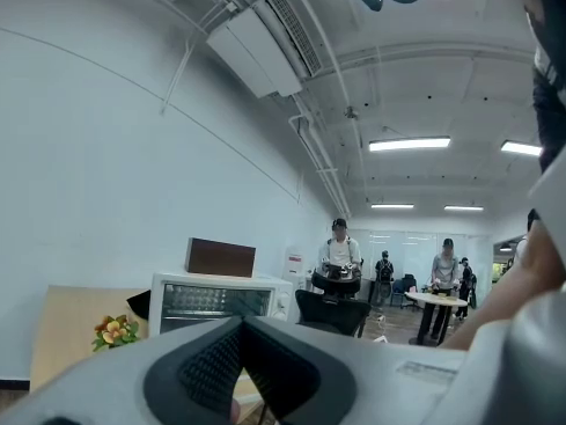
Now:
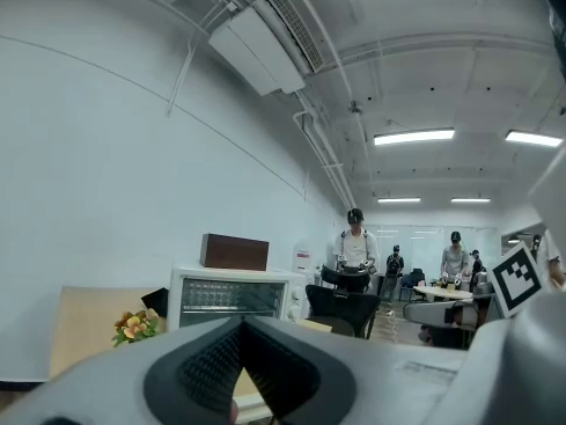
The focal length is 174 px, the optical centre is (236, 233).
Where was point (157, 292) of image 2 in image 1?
[144, 294]
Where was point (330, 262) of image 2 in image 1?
[320, 267]
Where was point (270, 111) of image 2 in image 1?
[266, 114]
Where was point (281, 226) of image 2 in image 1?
[273, 230]
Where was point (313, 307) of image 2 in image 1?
[302, 312]
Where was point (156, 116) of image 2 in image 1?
[150, 115]
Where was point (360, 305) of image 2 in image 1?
[351, 310]
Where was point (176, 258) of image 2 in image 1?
[161, 262]
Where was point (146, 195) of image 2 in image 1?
[136, 194]
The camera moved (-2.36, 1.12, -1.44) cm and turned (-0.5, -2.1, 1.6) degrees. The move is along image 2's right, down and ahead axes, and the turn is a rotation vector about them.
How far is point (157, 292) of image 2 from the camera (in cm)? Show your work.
Match in image 1: (144, 294)
Lens distortion: too large to triangulate
Depth ≈ 75.3 cm
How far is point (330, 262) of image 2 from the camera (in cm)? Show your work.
Match in image 1: (320, 267)
Lens distortion: too large to triangulate
Depth ≈ 410.9 cm
